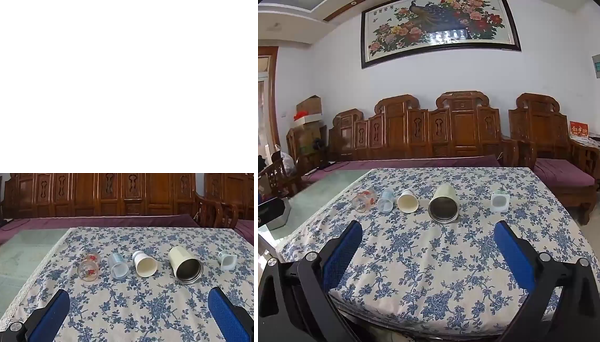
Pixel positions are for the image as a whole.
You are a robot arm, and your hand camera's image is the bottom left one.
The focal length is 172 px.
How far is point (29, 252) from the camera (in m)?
0.677
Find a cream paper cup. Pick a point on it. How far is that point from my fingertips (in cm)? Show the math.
Where the fingertips would meet: at (139, 286), depth ≈ 13.1 cm
Cream paper cup: at (144, 263), depth ≈ 54.1 cm
Ahead = object depth − fingertip depth = 54.1 − 13.1 = 41.0 cm
Right of the fingertips ≈ 1.7 cm
Down from the fingertips ≈ 3.6 cm
Straight-line distance = √(ahead² + right² + down²) = √(41.0² + 1.7² + 3.6²) = 41.2 cm
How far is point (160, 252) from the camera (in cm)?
70.4
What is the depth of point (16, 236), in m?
0.850
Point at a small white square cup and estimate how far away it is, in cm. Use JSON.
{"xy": [227, 260], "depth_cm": 57.3}
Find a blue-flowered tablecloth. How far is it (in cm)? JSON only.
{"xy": [139, 316], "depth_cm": 39.8}
